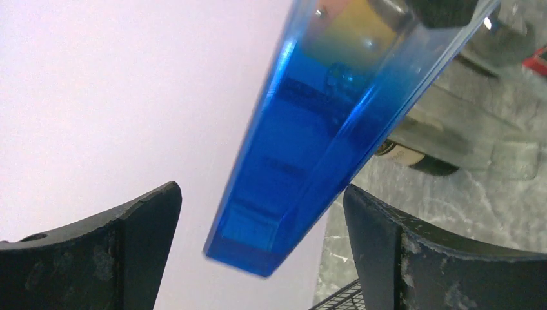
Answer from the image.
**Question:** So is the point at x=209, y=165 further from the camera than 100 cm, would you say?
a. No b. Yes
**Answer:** a. No

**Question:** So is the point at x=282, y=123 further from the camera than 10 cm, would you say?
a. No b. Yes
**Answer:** b. Yes

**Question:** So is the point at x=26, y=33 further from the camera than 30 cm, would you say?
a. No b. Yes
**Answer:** b. Yes

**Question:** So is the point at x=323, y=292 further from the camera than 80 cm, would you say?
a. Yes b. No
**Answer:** b. No

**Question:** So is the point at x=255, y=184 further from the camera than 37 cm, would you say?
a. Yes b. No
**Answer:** b. No

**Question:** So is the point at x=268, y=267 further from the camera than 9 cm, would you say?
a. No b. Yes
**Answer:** b. Yes

